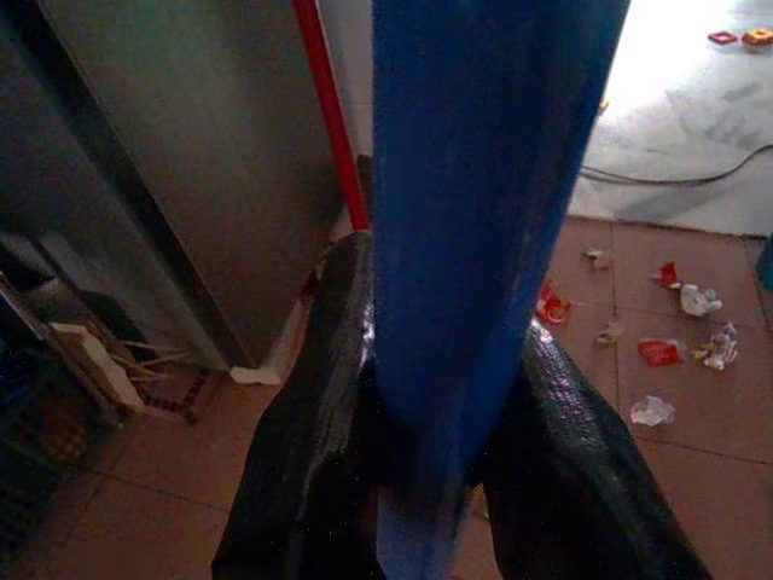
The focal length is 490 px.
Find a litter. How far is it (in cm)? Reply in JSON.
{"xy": [650, 411], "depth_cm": 84.8}
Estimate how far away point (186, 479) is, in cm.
87.0
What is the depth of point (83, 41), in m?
0.495
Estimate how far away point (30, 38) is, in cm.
46.8
